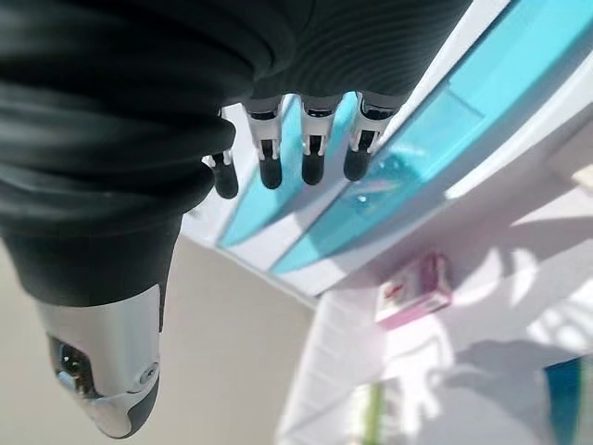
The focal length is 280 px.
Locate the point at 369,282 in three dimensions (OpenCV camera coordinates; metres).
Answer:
(0.097, 0.070, 0.356)

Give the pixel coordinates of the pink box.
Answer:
[414,290]

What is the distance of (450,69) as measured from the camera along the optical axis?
0.143m

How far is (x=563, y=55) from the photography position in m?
0.124

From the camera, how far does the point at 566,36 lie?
119 mm

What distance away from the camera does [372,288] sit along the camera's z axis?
357 millimetres

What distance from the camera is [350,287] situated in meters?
0.352

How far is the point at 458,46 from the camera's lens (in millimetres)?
135

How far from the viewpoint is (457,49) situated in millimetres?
136

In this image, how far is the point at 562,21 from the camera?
11.6 centimetres

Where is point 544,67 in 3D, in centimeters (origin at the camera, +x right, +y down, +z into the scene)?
(11.7, -7.4, 12.9)
